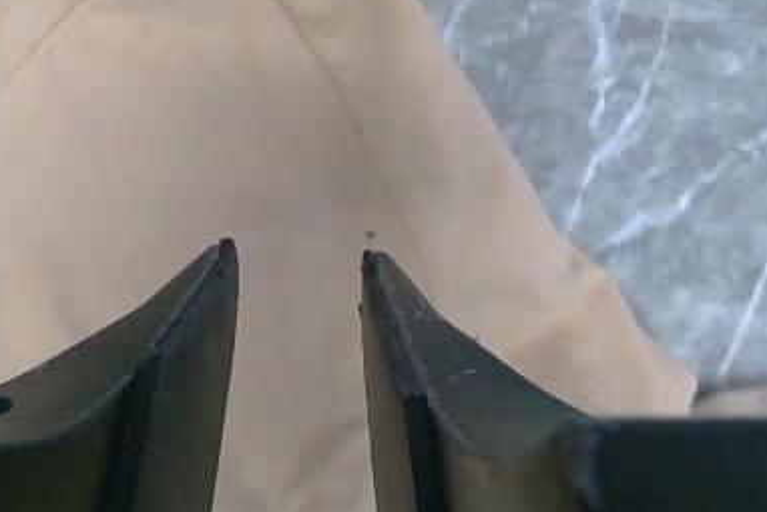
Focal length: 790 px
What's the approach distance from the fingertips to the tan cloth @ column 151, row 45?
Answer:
9.8 cm
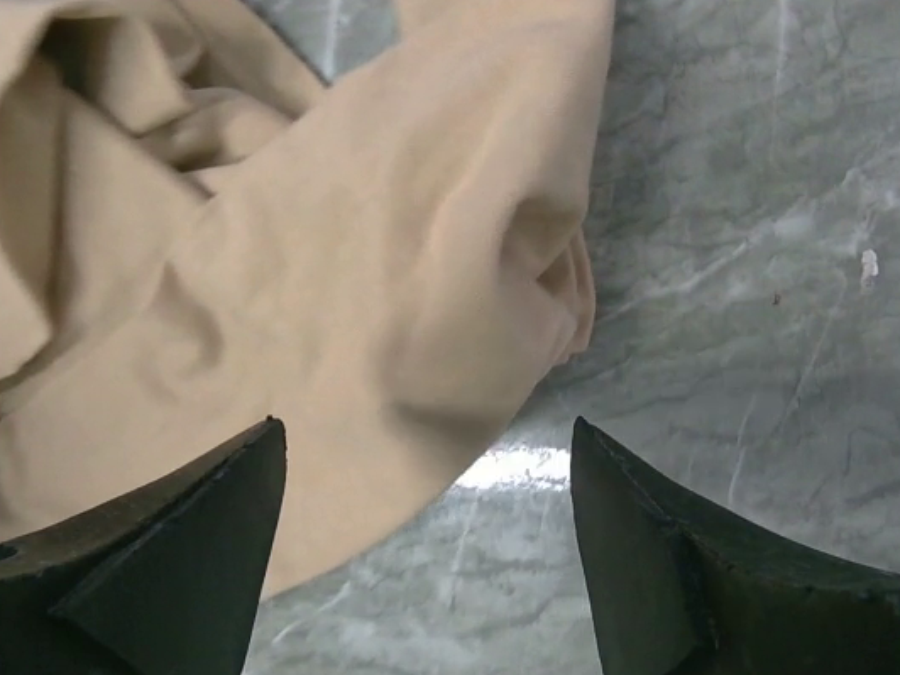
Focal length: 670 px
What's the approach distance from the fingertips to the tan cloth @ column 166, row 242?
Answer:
8.2 cm
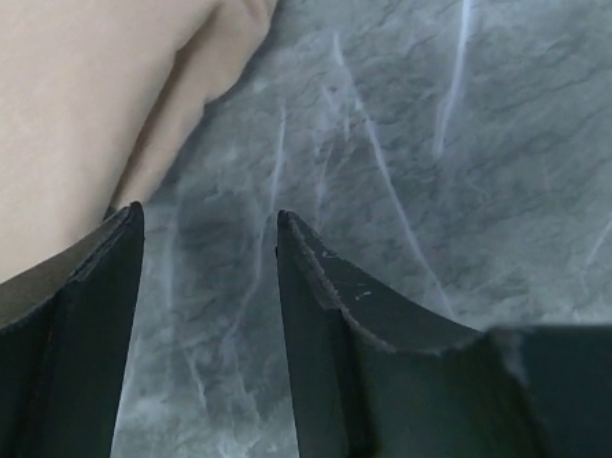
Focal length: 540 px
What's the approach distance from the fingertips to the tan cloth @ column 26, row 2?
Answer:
5.5 cm
